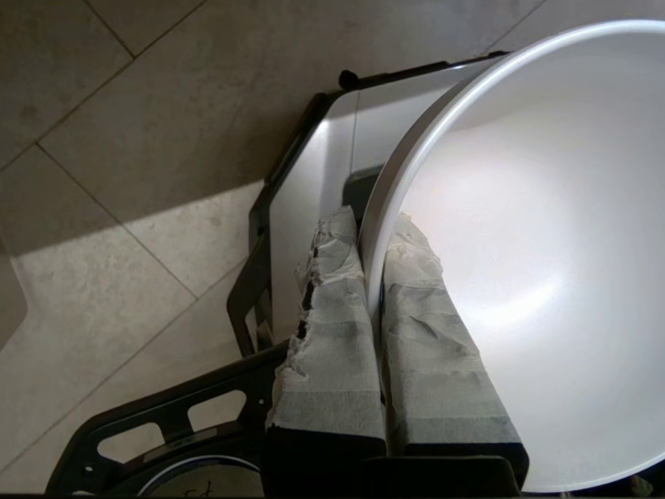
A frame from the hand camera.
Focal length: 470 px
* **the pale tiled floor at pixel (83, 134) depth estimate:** 0.67 m.
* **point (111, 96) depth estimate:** 0.66 m.
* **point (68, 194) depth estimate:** 0.68 m.
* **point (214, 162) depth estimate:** 0.73 m.
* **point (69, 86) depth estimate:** 0.65 m.
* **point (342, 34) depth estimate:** 0.74 m.
